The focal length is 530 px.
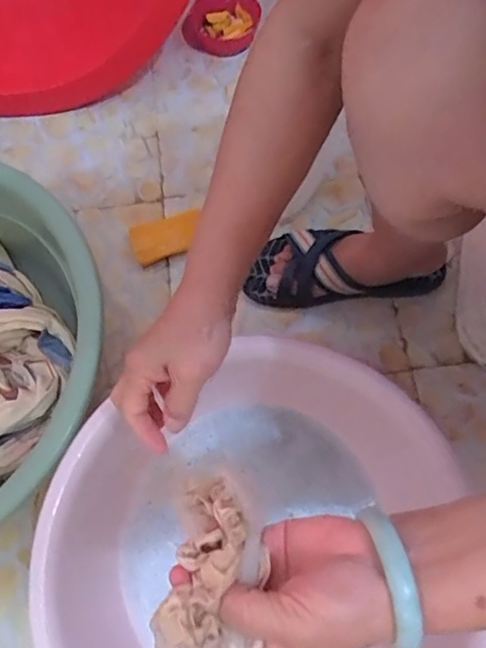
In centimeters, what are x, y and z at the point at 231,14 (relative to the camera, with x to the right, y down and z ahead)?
(-2.0, -52.5, 86.2)

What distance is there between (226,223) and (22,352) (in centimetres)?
36.1

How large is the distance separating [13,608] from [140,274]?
41.9cm

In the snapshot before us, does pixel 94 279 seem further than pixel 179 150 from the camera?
No

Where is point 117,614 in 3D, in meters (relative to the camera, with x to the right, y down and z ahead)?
(-0.127, 0.292, 0.546)

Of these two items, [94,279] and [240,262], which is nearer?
[240,262]

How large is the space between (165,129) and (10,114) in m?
0.236

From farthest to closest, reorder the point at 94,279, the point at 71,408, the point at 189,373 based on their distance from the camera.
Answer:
the point at 94,279, the point at 71,408, the point at 189,373

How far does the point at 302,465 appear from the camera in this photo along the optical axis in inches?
25.22

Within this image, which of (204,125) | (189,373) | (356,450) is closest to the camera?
(189,373)

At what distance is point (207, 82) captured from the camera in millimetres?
838

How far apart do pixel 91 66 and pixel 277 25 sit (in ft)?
1.638

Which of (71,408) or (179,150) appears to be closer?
(71,408)

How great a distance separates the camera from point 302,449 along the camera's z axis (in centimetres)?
64.2

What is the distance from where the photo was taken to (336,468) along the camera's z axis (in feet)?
2.101

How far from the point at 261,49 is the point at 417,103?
0.529 ft

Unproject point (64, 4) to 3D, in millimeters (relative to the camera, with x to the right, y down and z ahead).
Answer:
(-332, -596, 934)

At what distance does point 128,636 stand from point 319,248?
479 millimetres

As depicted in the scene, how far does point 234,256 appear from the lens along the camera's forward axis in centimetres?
38.1

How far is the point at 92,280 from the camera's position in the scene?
1.893 ft

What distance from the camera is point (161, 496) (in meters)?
0.601

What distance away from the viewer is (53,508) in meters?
0.486

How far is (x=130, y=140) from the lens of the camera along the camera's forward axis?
78.0 cm
